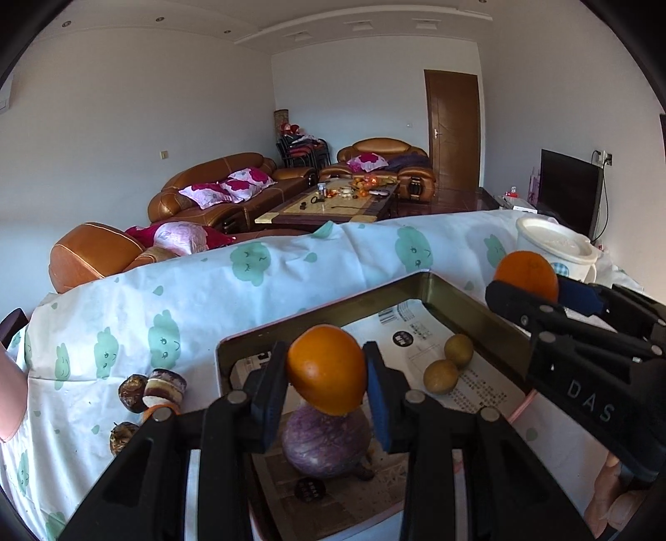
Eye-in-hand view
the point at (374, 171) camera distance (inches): 120
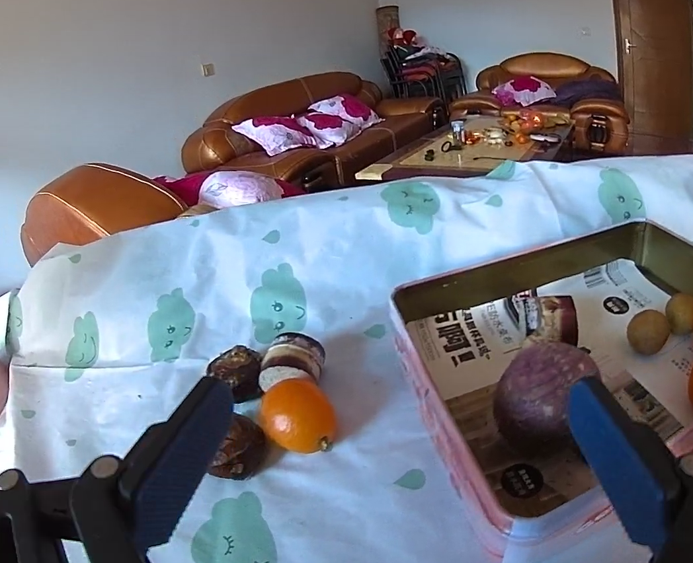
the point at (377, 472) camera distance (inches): 7
